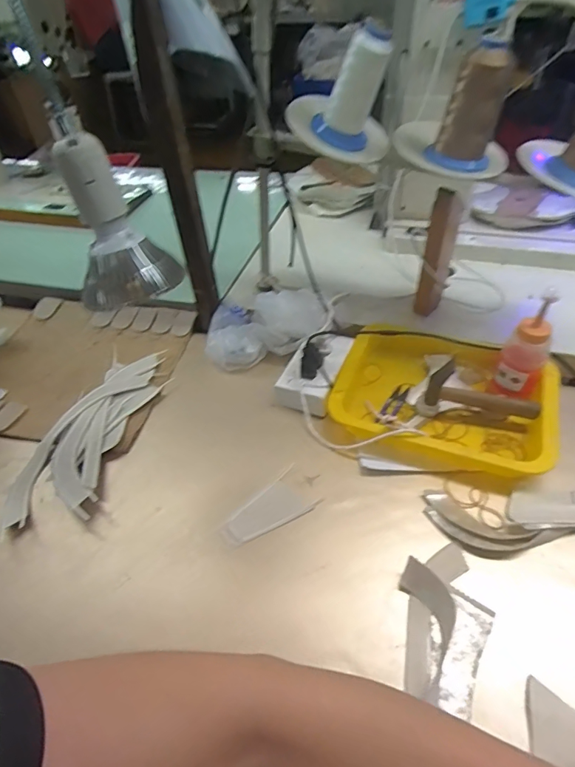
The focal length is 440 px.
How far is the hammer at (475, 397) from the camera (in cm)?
53.0
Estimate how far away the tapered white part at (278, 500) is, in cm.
49.5
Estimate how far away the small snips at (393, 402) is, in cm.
58.1
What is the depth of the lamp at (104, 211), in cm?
36.4
